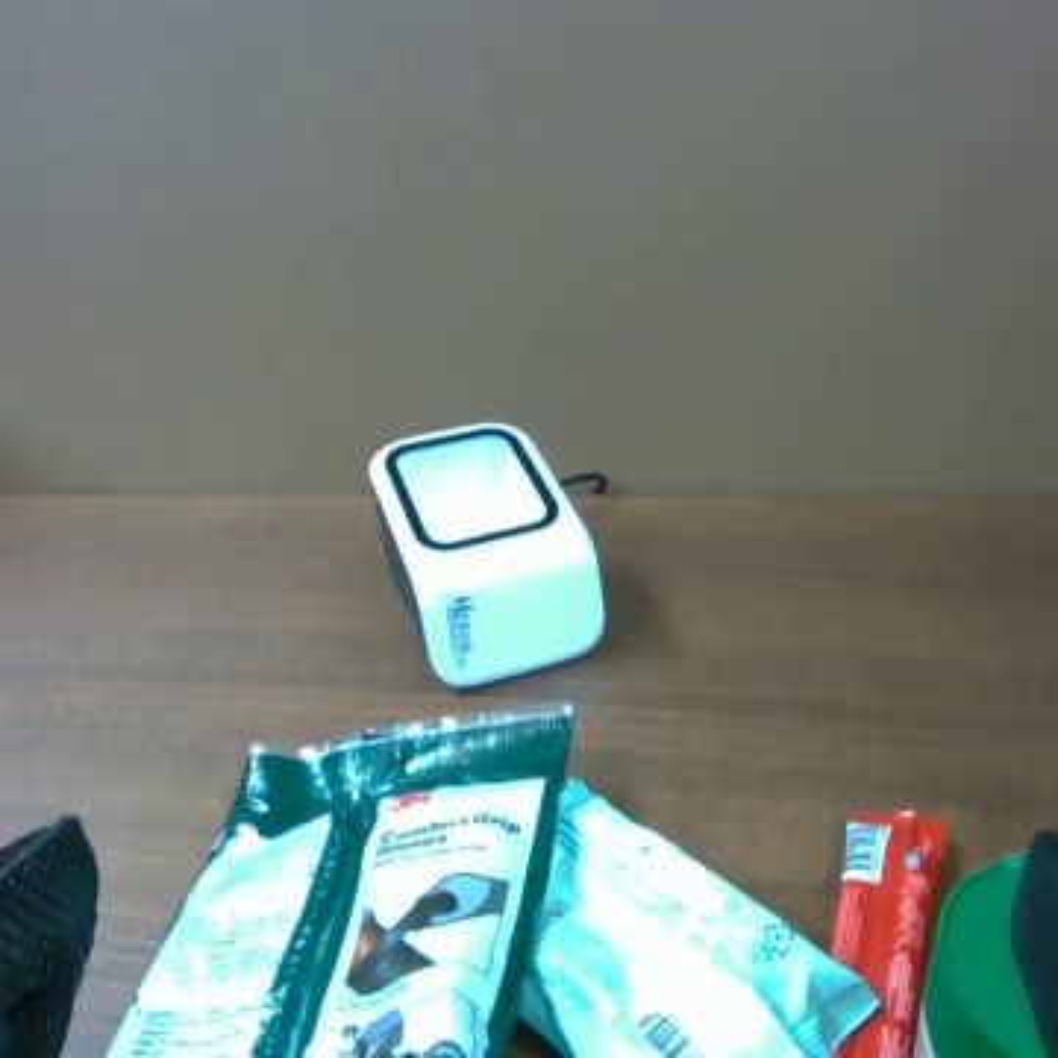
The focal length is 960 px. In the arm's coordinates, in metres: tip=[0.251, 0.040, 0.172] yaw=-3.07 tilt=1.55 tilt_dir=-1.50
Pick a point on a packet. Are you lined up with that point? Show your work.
Packet: at (345, 950)
Where the gripper would land if lowered straight down: below the picture
Error right in the picture ~ -0.076 m
Error up in the picture ~ 0.132 m
Picture right, in the arm's axes = (cos(yaw), sin(yaw)) = (cos(-3.07), sin(-3.07)) = (-0.997, -0.072)
Picture up, in the arm's axes = (-sin(yaw), cos(yaw)) = (0.072, -0.997)
Move = error right * picture right + error up * picture up = -0.076 * (-0.997, -0.072) + 0.132 * (0.072, -0.997) = (0.085, -0.126) m
New position = tip + move = (0.251, 0.040) + (0.085, -0.126) = (0.336, -0.086) m
Distance to move = sqrt(0.085**2 + (-0.126)**2) = 0.152 m
Lined up (within 0.02 m)? 0.152 >= 0.02, so no
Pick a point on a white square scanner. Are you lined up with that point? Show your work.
White square scanner: at (483, 527)
Where the gripper would land if lowered straight down: below the picture
Error right in the picture ~ -0.046 m
Error up in the picture ~ 0.340 m
Picture right, in the arm's axes = (cos(yaw), sin(yaw)) = (cos(-3.07), sin(-3.07)) = (-0.997, -0.072)
Picture up, in the arm's axes = (-sin(yaw), cos(yaw)) = (0.072, -0.997)
Move = error right * picture right + error up * picture up = -0.046 * (-0.997, -0.072) + 0.340 * (0.072, -0.997) = (0.070, -0.336) m
New position = tip + move = (0.251, 0.040) + (0.070, -0.336) = (0.321, -0.296) m
Distance to move = sqrt(0.070**2 + (-0.336)**2) = 0.343 m
Lined up (within 0.02 m)? 0.343 >= 0.02, so no
